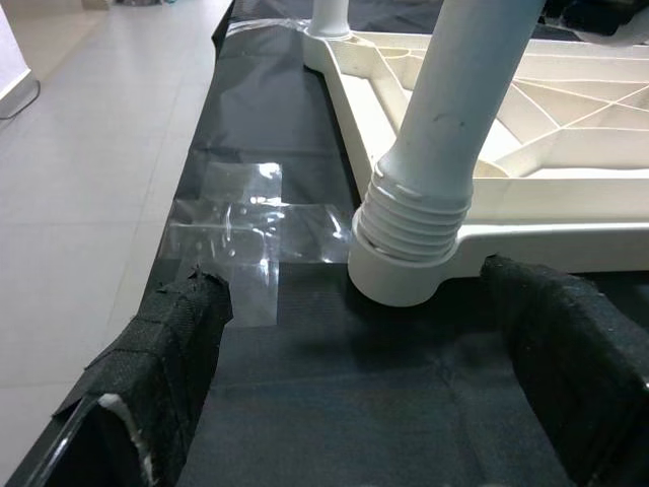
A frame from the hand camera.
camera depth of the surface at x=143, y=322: 7cm
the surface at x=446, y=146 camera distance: 17cm
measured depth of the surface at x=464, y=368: 20cm
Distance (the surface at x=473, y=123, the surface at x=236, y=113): 27cm
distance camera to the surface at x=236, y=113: 37cm
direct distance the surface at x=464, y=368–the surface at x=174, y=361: 16cm
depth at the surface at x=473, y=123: 16cm
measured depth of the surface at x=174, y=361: 7cm
